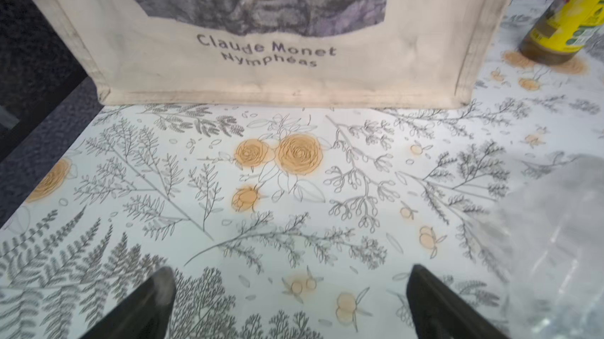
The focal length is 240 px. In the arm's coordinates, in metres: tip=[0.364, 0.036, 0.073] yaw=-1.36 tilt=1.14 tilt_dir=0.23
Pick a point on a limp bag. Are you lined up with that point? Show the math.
Limp bag: pixel (552, 229)
Where the gripper would land if it went straight down: (292, 299)
Gap right in the image ~ 0.173 m
Gap up in the image ~ 0.036 m
Image right, in the arm's axes = (cos(yaw), sin(yaw)) = (cos(-1.36), sin(-1.36)) = (0.209, -0.978)
Image up, in the arm's axes = (-sin(yaw), cos(yaw)) = (0.978, 0.209)
Move = gap right * image right + gap up * image up = 0.173 * (0.209, -0.978) + 0.036 * (0.978, 0.209) = (0.071, -0.162) m
Target = tip + move = (0.364, 0.036) + (0.071, -0.162) = (0.435, -0.126) m
Distance to move = sqrt(0.071**2 + (-0.162)**2) = 0.177 m
Lined up (within 0.02 m)? 0.177 >= 0.02, so no
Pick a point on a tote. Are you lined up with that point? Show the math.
Tote: pixel (306, 18)
Where the gripper would land if it went straight down: (292, 299)
Gap right in the image ~ 0.013 m
Gap up in the image ~ 0.125 m
Image right, in the arm's axes = (cos(yaw), sin(yaw)) = (cos(-1.36), sin(-1.36)) = (0.209, -0.978)
Image up, in the arm's axes = (-sin(yaw), cos(yaw)) = (0.978, 0.209)
Move = gap right * image right + gap up * image up = 0.013 * (0.209, -0.978) + 0.125 * (0.978, 0.209) = (0.125, 0.013) m
Target = tip + move = (0.364, 0.036) + (0.125, 0.013) = (0.489, 0.049) m
Distance to move = sqrt(0.125**2 + 0.013**2) = 0.126 m
Lined up (within 0.02 m)? 0.126 >= 0.02, so no
